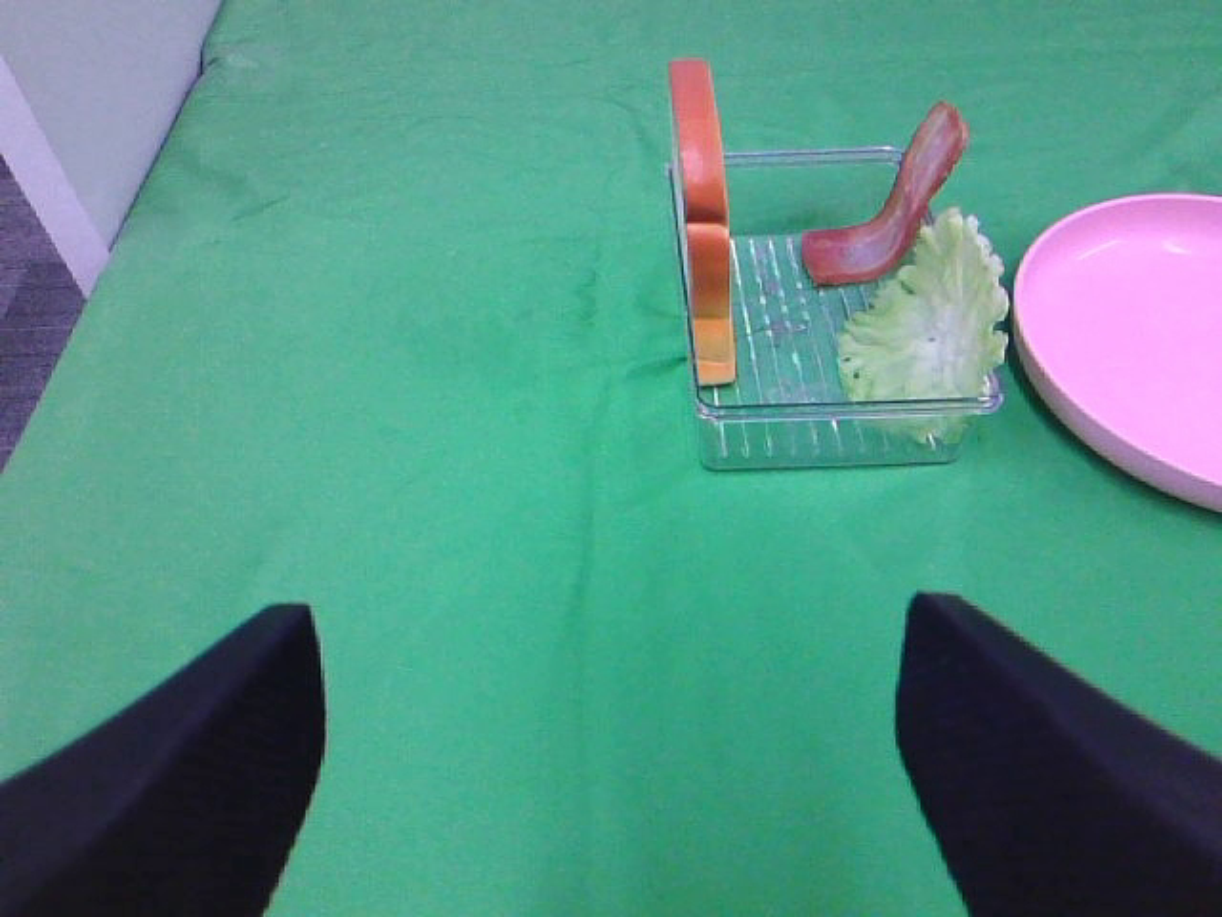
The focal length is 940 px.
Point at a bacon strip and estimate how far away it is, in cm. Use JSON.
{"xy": [860, 253], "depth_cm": 53.5}
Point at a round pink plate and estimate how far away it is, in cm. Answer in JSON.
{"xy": [1117, 287], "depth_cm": 50.8}
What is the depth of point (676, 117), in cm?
41.2
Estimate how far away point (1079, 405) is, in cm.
42.6
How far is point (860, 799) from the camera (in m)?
0.346
